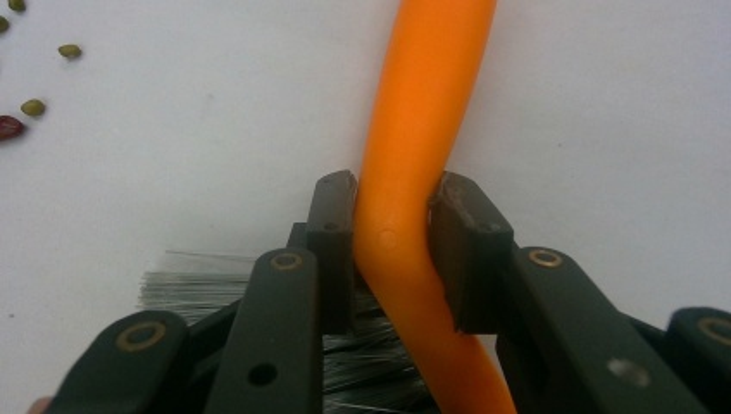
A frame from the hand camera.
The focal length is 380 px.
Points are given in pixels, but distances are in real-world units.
Q: If I drew a straight line from the spot at (521, 278) to the spot at (80, 278), how long would it be?
A: 4.6 in
Q: I want to know how far the spot at (714, 269) is from the camera.
A: 4.3 in
Q: I want the one farther from the camera, the spot at (166, 233) or the spot at (521, 278).
A: the spot at (166, 233)
Q: More than 1 in between the camera and the spot at (309, 237)? (yes/no)
A: yes
Q: Tell me whether the spot at (80, 278) is closer to the camera than the spot at (549, 344). (yes/no)
A: no
Q: Need depth of the spot at (283, 57) from the camera.
A: 4.5 in
